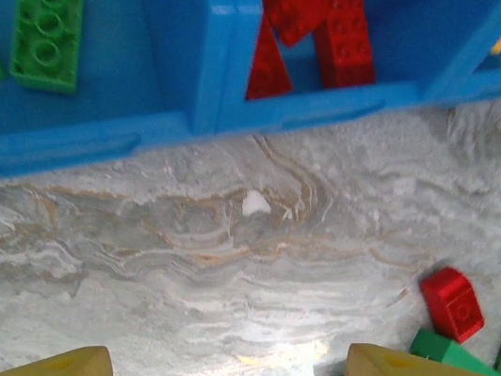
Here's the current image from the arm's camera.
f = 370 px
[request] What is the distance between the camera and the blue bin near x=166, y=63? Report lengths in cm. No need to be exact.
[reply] 21 cm.
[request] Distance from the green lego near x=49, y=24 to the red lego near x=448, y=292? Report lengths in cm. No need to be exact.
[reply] It comes to 33 cm.
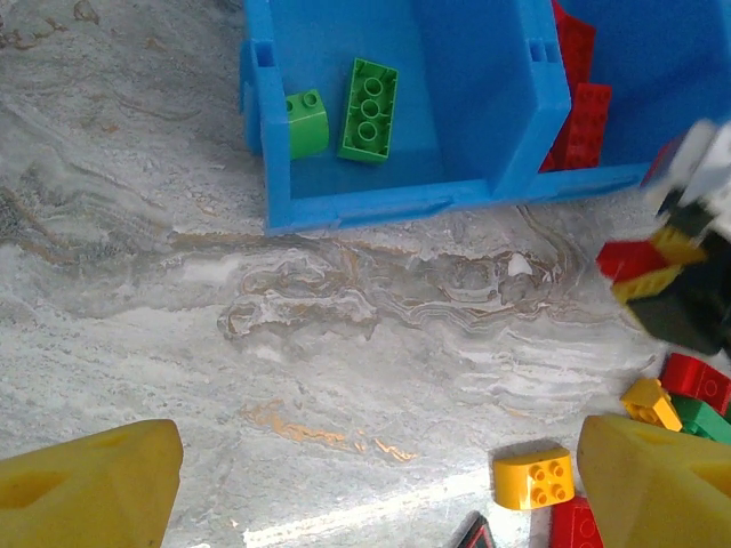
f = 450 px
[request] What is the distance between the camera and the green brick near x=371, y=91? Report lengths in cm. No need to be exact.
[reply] 31 cm.
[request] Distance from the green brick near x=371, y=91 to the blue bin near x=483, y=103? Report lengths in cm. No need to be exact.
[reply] It comes to 8 cm.
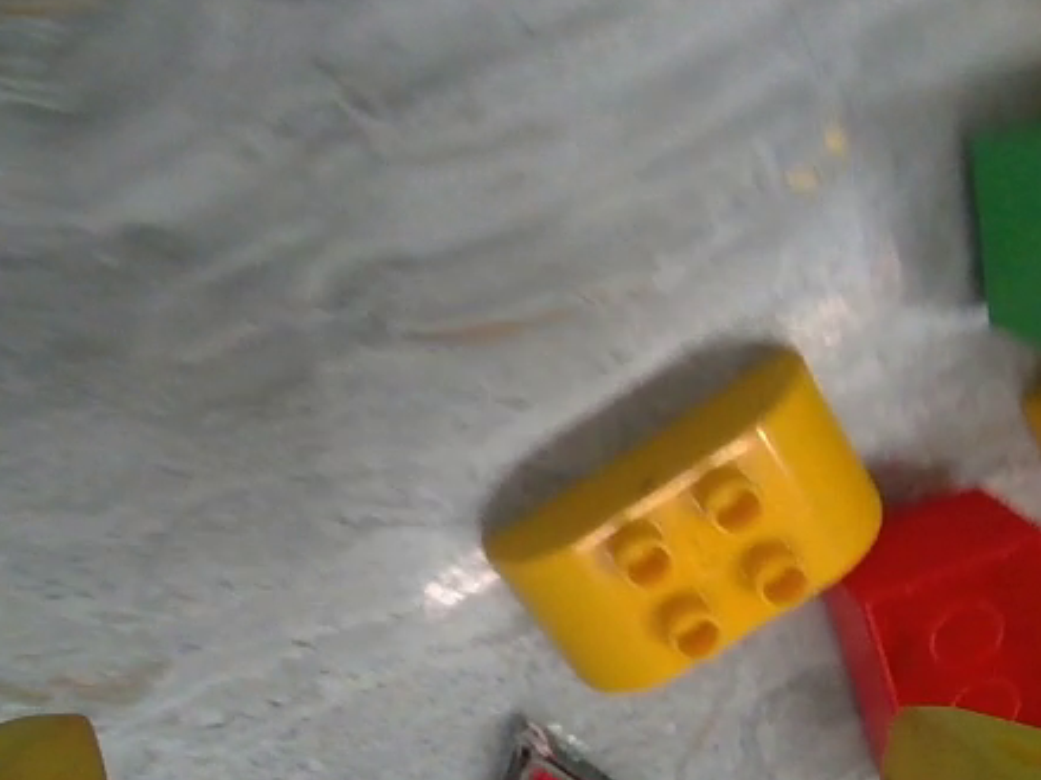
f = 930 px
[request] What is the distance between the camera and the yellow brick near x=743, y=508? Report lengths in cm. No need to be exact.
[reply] 14 cm.
